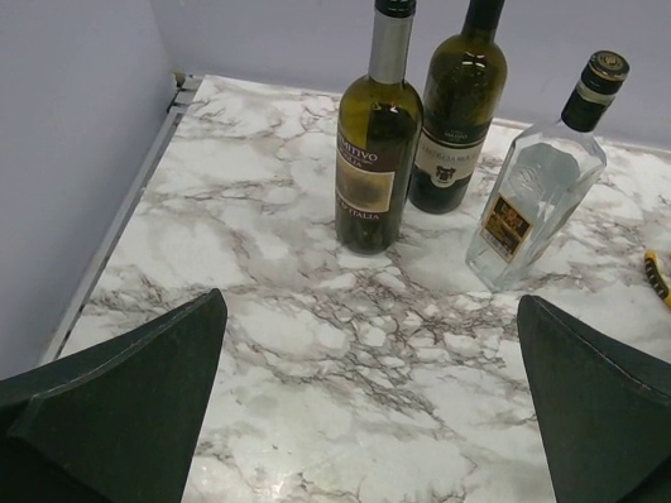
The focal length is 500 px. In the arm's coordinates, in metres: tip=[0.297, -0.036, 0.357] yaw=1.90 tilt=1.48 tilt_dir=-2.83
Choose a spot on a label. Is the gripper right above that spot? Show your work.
Label: at (506, 230)
Where the gripper would land: (334, 489)
Gap right in the image ≈ 0.147 m
Gap up in the image ≈ 0.211 m
Image right, in the arm's axes = (cos(yaw), sin(yaw)) = (cos(1.90), sin(1.90)) = (-0.323, 0.946)
Image up, in the arm's axes = (-sin(yaw), cos(yaw)) = (-0.946, -0.323)
Move = gap right * image right + gap up * image up = 0.147 * (-0.323, 0.946) + 0.211 * (-0.946, -0.323) = (-0.247, 0.071) m
New position = tip + move = (0.297, -0.036) + (-0.247, 0.071) = (0.050, 0.035) m
Length of the move = sqrt((-0.247)^2 + 0.071^2) = 0.257 m
Lined up (within 0.02 m)? 0.257 >= 0.02, so no
